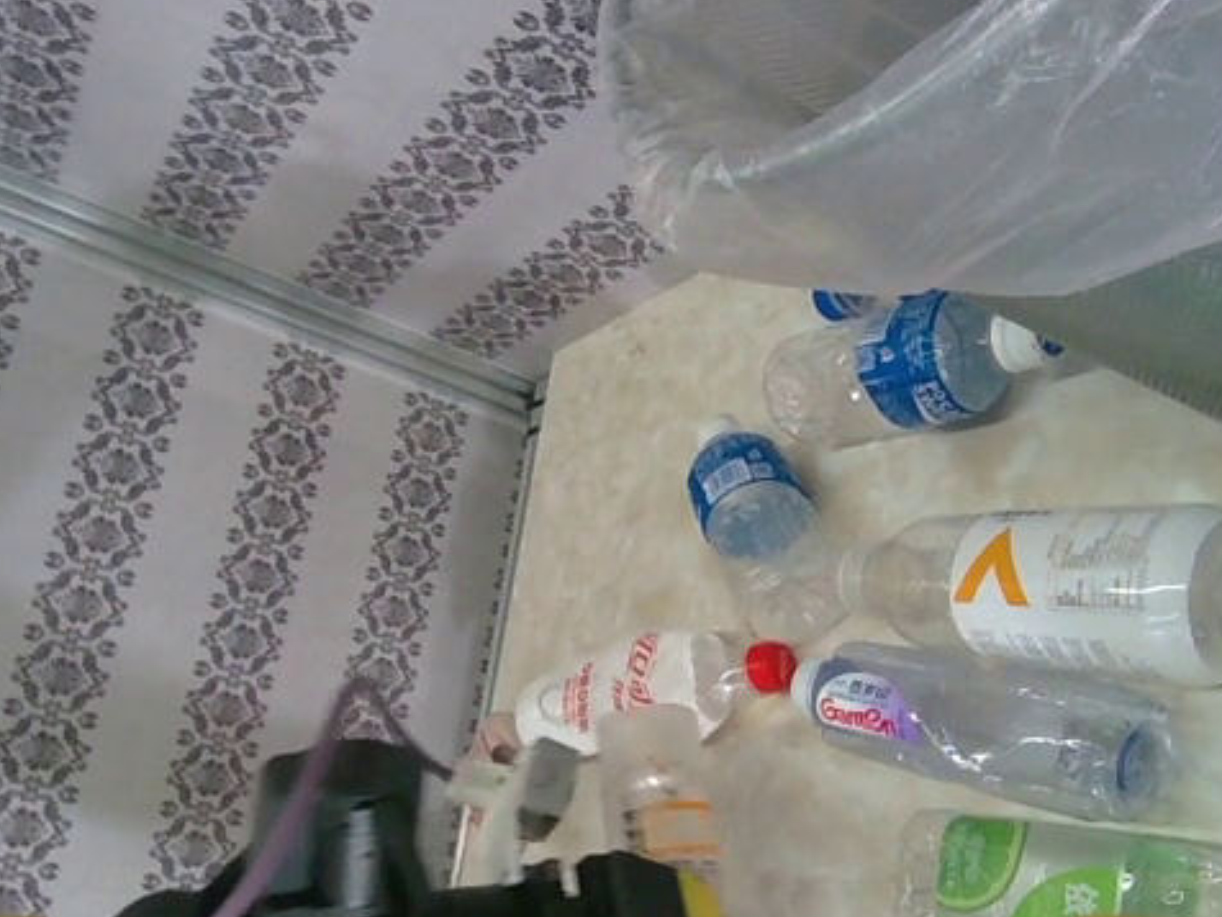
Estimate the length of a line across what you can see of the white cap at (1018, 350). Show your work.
Actual size ≈ 3.0 cm
Edge pixels: (990, 336), (1050, 366)
Apparent size = √((1050 − 990)² + (366 − 336)²) = 67 px
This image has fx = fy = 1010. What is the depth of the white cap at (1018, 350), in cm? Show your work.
Depth = focal length × actual size ÷ apparent size = 1010 × 3.0 ÷ 67 = 45.2 cm
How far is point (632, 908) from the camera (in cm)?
45.8
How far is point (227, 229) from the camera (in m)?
0.83
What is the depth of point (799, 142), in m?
0.23
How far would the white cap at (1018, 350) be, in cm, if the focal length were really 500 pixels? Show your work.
Depth = focal length × actual size ÷ apparent size = 500 × 3.0 ÷ 67 = 22.4 cm
